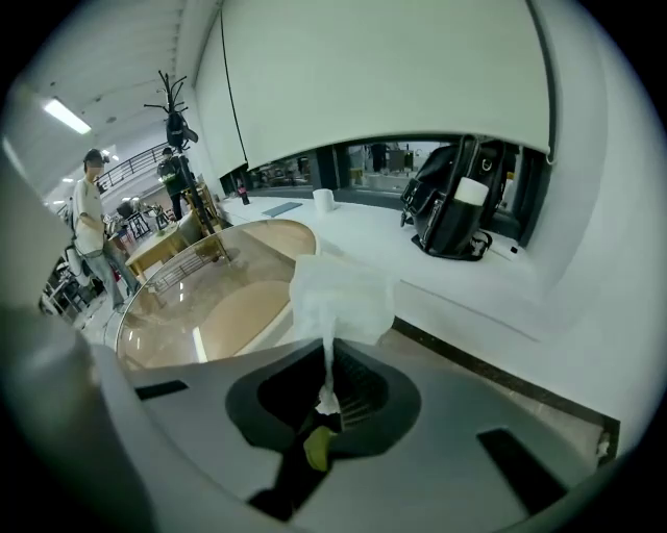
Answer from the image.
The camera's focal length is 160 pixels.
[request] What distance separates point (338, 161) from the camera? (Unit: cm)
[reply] ~80.9 centimeters
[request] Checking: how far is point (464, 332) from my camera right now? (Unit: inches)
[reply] ~14.1 inches
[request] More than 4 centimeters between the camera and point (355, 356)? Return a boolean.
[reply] True
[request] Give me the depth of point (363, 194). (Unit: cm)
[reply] ~72.3 centimeters
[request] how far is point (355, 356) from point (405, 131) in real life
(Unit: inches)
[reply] ~22.3 inches
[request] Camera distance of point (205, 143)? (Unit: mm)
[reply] ~1797 millimeters
